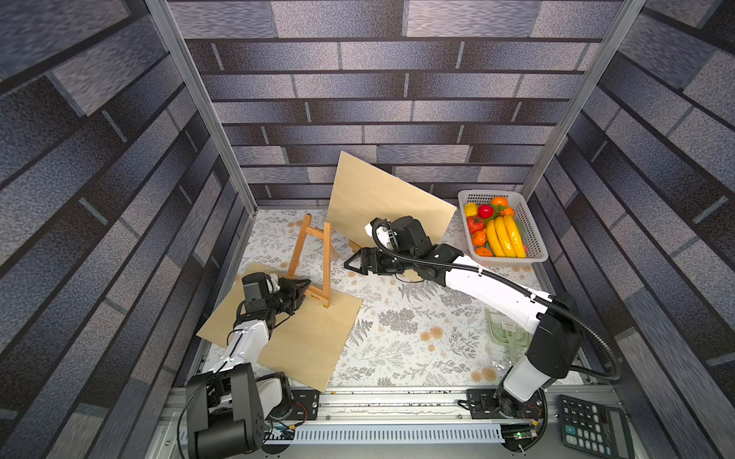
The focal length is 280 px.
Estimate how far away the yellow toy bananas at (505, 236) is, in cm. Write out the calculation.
Real size: about 15.5 cm
Edge pixels: (501, 216), (509, 257)
Apparent size = sqrt((509 - 501)^2 + (257 - 216)^2) = 42 px
Depth = focal length * real size / apparent size = 280 * 15.5 / 42 = 103.3 cm
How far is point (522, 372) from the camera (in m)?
0.58
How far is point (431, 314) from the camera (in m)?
0.92
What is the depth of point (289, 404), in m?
0.69
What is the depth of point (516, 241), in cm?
98.7
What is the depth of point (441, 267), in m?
0.56
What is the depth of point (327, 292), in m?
0.84
